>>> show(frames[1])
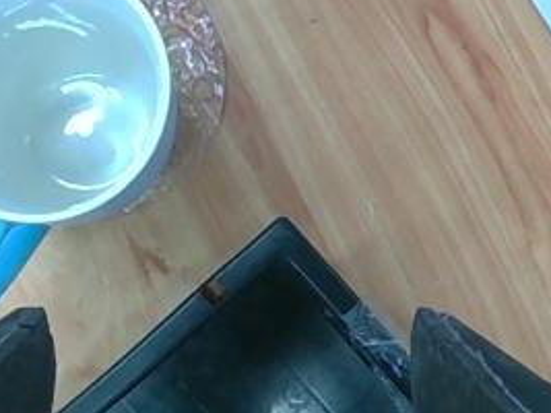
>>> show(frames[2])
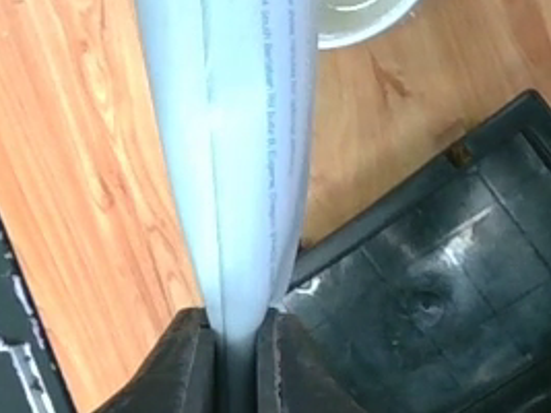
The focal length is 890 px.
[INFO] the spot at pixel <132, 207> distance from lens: 429 mm
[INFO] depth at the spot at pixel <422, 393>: 412 mm
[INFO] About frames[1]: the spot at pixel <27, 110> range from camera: 315 mm
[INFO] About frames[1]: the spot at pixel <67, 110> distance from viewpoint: 334 mm
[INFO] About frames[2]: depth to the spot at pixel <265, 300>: 131 mm
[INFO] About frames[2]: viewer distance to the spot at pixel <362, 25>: 292 mm
